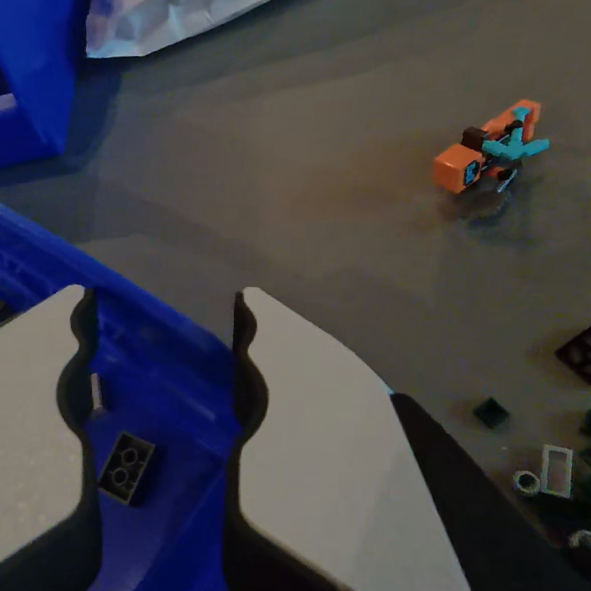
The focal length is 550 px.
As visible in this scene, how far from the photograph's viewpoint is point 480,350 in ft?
0.719

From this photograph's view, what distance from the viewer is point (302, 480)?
7.8 cm

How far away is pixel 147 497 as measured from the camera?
19.8 centimetres

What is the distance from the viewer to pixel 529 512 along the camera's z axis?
0.625ft

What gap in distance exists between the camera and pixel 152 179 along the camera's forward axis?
0.279 metres
